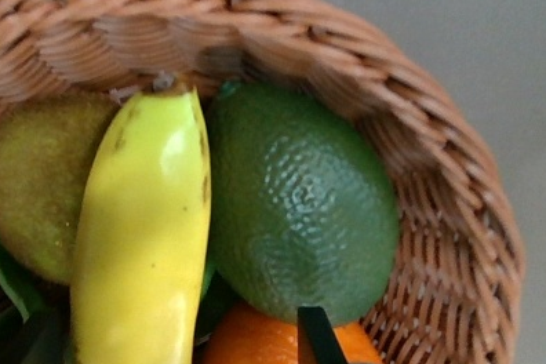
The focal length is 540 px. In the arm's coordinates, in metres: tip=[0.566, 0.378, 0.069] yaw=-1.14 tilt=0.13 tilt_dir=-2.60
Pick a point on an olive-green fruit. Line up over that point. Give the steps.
Olive-green fruit: at (39, 188)
Spot straight below the gripper: (179, 327)
Error right in the image ≈ -0.041 m
Error up in the image ≈ 0.044 m
Image right, in the arm's axes = (cos(yaw), sin(yaw)) = (cos(-1.14), sin(-1.14)) = (0.418, -0.909)
Image up, in the arm's axes = (-sin(yaw), cos(yaw)) = (0.909, 0.418)
Move = error right × image right + error up × image up = -0.041 × (0.418, -0.909) + 0.044 × (0.909, 0.418) = (0.023, 0.056) m
Target = tip + move = (0.566, 0.378) + (0.023, 0.056) = (0.589, 0.434) m
Length of the move = √(0.023² + 0.056²) = 0.061 m
Lined up already (within 0.02 m)? 0.061 ≥ 0.02, so no
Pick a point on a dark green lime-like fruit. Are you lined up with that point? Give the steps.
Dark green lime-like fruit: at (301, 200)
Spot straight below the gripper: (179, 327)
Error right in the image ≈ 0.036 m
Error up in the image ≈ 0.042 m
Image right, in the arm's axes = (cos(yaw), sin(yaw)) = (cos(-1.14), sin(-1.14)) = (0.418, -0.909)
Image up, in the arm's axes = (-sin(yaw), cos(yaw)) = (0.909, 0.418)
Move = error right × image right + error up × image up = 0.036 × (0.418, -0.909) + 0.042 × (0.909, 0.418) = (0.053, -0.015) m
Target = tip + move = (0.566, 0.378) + (0.053, -0.015) = (0.619, 0.363) m
Length of the move = √(0.053² + (-0.015)²) = 0.055 m
Lined up (within 0.02 m)? 0.055 ≥ 0.02, so no
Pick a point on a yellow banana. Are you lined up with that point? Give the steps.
Yellow banana: at (142, 283)
Spot straight below the gripper: (179, 327)
Error right in the image ≈ -0.008 m
Error up in the image ≈ 0.027 m
Image right, in the arm's axes = (cos(yaw), sin(yaw)) = (cos(-1.14), sin(-1.14)) = (0.418, -0.909)
Image up, in the arm's axes = (-sin(yaw), cos(yaw)) = (0.909, 0.418)
Move = error right × image right + error up × image up = -0.008 × (0.418, -0.909) + 0.027 × (0.909, 0.418) = (0.021, 0.019) m
Target = tip + move = (0.566, 0.378) + (0.021, 0.019) = (0.587, 0.397) m
Length of the move = √(0.021² + 0.019²) = 0.028 m
Lined up (within 0.02 m)? 0.028 ≥ 0.02, so no
